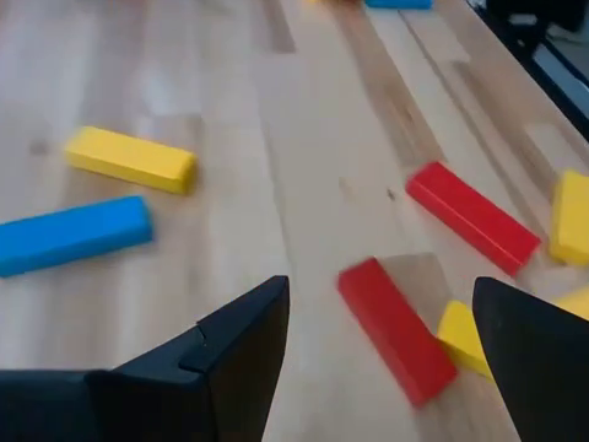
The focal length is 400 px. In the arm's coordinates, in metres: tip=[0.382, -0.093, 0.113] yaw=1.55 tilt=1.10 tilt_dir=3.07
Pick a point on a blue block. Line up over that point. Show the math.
Blue block: at (34, 243)
Where the gripper would land: (341, 415)
Error right in the picture: about -0.157 m
Error up in the picture: about 0.067 m
Picture right, in the arm's axes = (cos(yaw), sin(yaw)) = (cos(1.55), sin(1.55)) = (0.021, 1.000)
Picture up, in the arm's axes = (-sin(yaw), cos(yaw)) = (-1.000, 0.021)
Move = error right * picture right + error up * picture up = -0.157 * (0.021, 1.000) + 0.067 * (-1.000, 0.021) = (-0.070, -0.156) m
Goal = tip + move = (0.382, -0.093) + (-0.070, -0.156) = (0.312, -0.249) m
Length of the move = sqrt((-0.070)^2 + (-0.156)^2) = 0.171 m
Lined up already (within 0.02 m)? 0.171 >= 0.02, so no
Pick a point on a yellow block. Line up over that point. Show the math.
Yellow block: at (106, 152)
Where the gripper would land: (341, 415)
Error right in the picture: about -0.148 m
Error up in the picture: about 0.136 m
Picture right, in the arm's axes = (cos(yaw), sin(yaw)) = (cos(1.55), sin(1.55)) = (0.021, 1.000)
Picture up, in the arm's axes = (-sin(yaw), cos(yaw)) = (-1.000, 0.021)
Move = error right * picture right + error up * picture up = -0.148 * (0.021, 1.000) + 0.136 * (-1.000, 0.021) = (-0.139, -0.145) m
Goal = tip + move = (0.382, -0.093) + (-0.139, -0.145) = (0.243, -0.238) m
Length of the move = sqrt((-0.139)^2 + (-0.145)^2) = 0.201 m
Lined up already (within 0.02 m)? 0.201 >= 0.02, so no
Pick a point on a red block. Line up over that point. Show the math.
Red block: at (410, 350)
Where the gripper would land: (341, 415)
Error right in the picture: about 0.032 m
Error up in the picture: about 0.027 m
Picture right, in the arm's axes = (cos(yaw), sin(yaw)) = (cos(1.55), sin(1.55)) = (0.021, 1.000)
Picture up, in the arm's axes = (-sin(yaw), cos(yaw)) = (-1.000, 0.021)
Move = error right * picture right + error up * picture up = 0.032 * (0.021, 1.000) + 0.027 * (-1.000, 0.021) = (-0.026, 0.033) m
Goal = tip + move = (0.382, -0.093) + (-0.026, 0.033) = (0.356, -0.060) m
Length of the move = sqrt((-0.026)^2 + 0.033^2) = 0.042 m
Lined up already (within 0.02 m)? 0.042 >= 0.02, so no
